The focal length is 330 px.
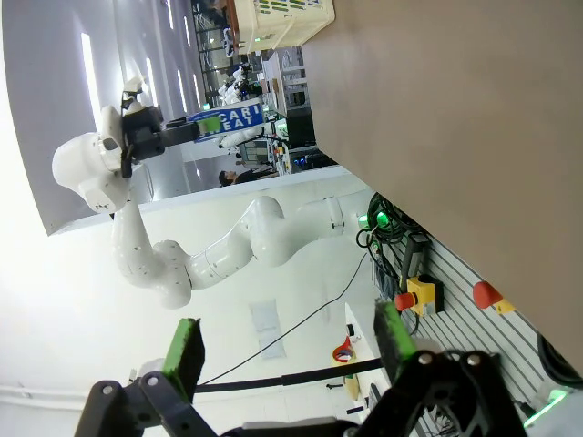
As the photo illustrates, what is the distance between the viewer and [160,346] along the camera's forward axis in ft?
5.974

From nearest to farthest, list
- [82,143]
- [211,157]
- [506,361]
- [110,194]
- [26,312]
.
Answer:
[506,361], [82,143], [110,194], [26,312], [211,157]

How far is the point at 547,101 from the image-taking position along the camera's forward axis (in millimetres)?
180

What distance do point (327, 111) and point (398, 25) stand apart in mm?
476

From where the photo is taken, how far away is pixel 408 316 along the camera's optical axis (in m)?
0.849

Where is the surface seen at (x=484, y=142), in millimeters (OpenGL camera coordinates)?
(189, 80, -276)

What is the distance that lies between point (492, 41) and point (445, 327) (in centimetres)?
62.8

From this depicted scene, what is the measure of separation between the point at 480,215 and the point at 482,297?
13.7cm

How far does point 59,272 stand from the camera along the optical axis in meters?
1.654

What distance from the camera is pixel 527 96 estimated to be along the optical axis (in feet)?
0.657

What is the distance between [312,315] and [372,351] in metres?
0.783

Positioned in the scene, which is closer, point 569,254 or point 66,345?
point 569,254

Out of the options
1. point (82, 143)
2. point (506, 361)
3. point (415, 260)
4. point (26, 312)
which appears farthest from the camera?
point (26, 312)

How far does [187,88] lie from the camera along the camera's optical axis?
4643mm

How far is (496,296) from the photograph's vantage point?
0.360 meters

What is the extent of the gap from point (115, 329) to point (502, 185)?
212.2 centimetres

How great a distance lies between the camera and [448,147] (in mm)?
342

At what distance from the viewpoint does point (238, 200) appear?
1.591 metres

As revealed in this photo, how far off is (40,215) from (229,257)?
5.181 ft

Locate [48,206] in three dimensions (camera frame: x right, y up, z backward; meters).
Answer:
(-1.597, 0.117, -1.725)

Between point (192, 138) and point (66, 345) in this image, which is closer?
point (192, 138)

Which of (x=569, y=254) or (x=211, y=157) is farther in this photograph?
(x=211, y=157)

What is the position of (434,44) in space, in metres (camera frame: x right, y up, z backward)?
(0.161, 0.203, -0.304)
